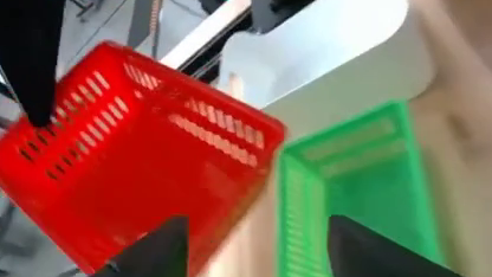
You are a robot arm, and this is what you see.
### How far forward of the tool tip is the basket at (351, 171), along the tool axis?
approximately 9.4 in

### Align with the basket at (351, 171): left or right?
right

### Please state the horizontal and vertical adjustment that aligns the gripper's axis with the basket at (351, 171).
right 4.0 in, down 2.7 in

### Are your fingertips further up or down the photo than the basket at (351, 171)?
down

